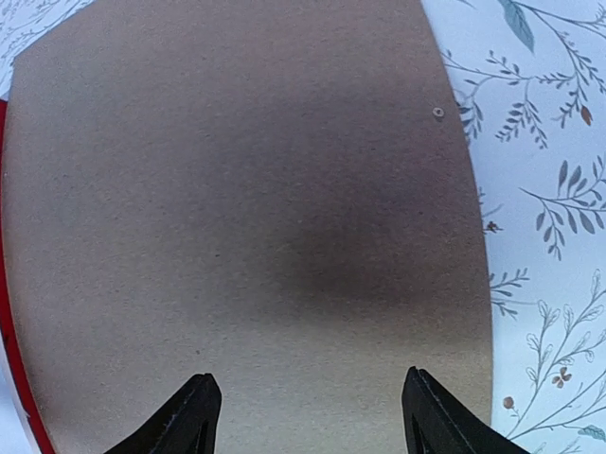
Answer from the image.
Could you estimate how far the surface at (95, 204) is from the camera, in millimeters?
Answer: 152 mm
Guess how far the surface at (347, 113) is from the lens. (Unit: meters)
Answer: 0.133 m
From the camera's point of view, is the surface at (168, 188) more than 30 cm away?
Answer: no
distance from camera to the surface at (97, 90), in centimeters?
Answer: 15.6 cm
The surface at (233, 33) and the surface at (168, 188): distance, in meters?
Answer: 0.086 m
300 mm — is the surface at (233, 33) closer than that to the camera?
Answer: yes
